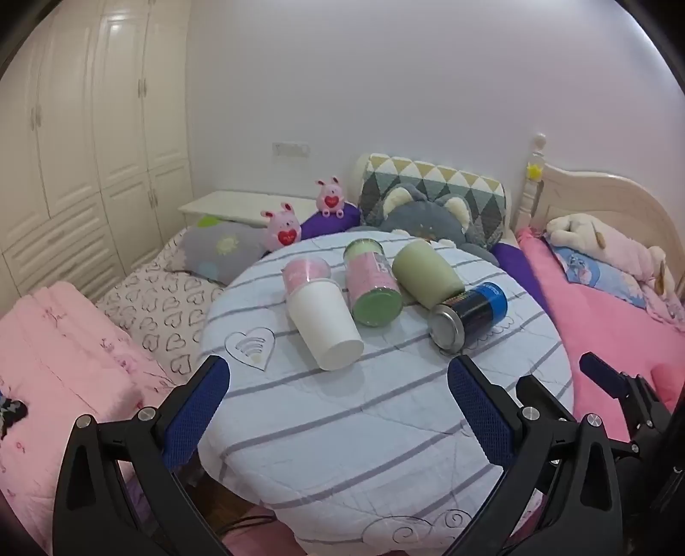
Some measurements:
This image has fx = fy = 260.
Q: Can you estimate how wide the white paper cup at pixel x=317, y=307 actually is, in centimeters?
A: 5.7 cm
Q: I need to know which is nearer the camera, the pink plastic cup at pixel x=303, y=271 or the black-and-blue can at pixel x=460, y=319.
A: the black-and-blue can
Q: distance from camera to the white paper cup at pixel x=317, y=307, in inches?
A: 10.9 in
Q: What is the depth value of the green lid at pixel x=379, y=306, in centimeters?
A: 31.7 cm
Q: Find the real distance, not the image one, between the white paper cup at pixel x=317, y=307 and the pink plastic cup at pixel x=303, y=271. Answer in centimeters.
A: 7.7 cm
